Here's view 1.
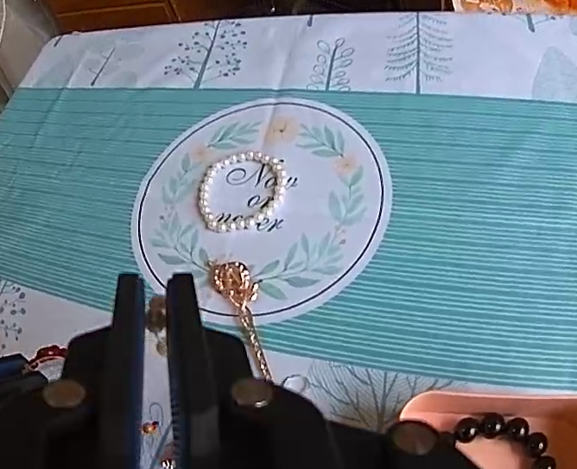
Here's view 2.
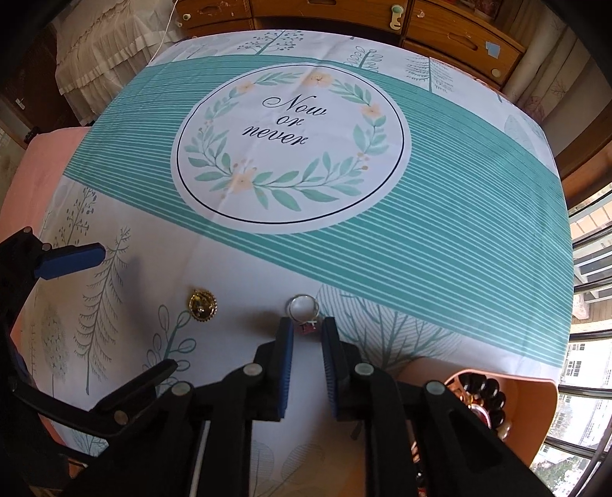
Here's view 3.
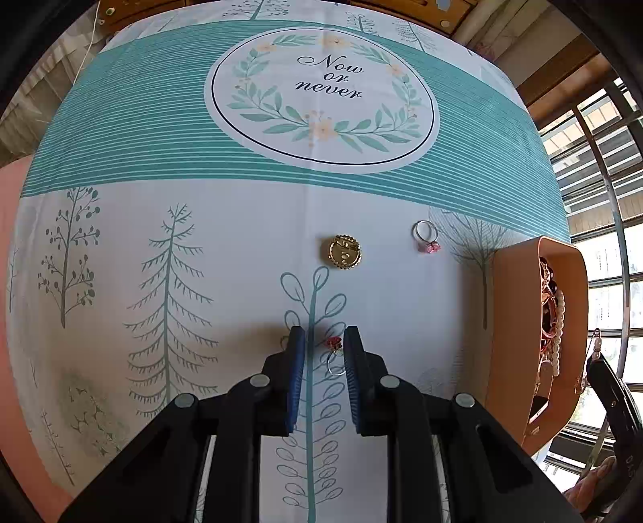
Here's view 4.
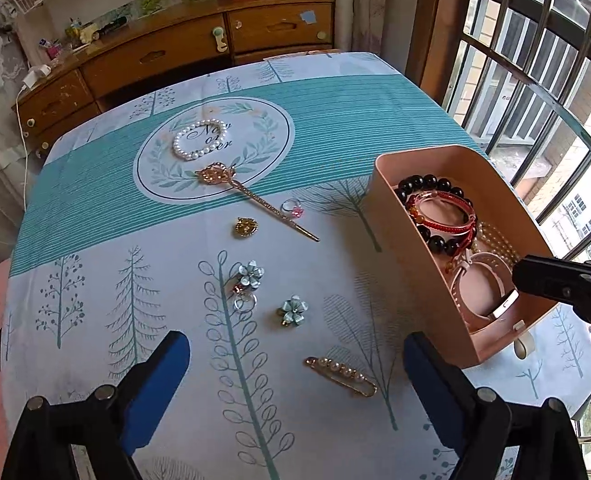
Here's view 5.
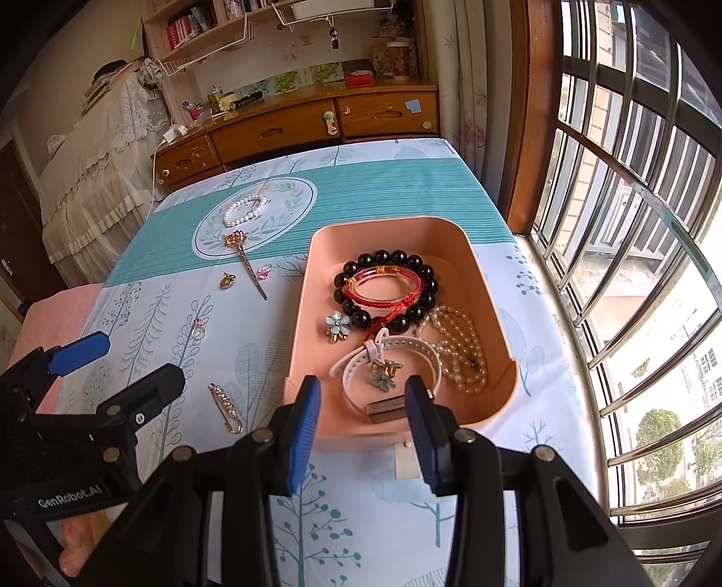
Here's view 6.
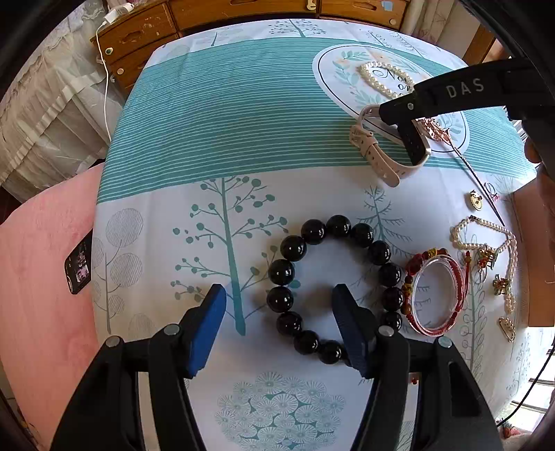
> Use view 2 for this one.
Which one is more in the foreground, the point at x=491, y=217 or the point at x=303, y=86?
The point at x=491, y=217.
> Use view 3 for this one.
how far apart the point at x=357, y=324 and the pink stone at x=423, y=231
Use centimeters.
7.5 cm.
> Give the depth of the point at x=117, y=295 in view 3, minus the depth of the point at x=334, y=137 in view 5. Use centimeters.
-70.7 cm.
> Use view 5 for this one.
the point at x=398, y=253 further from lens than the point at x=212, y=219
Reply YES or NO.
NO.
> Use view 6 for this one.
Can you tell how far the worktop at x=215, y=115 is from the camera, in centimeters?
16.1 cm.
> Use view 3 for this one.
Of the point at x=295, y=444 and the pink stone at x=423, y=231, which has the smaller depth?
The point at x=295, y=444.
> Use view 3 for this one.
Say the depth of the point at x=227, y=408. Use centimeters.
6.5 cm.
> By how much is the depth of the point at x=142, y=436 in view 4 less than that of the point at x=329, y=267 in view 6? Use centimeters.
6.6 cm.
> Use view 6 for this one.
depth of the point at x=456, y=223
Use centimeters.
13.0 cm.
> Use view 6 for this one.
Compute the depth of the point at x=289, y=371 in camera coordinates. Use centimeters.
11.4 cm.
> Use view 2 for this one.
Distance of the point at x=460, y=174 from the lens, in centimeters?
15.4 cm.
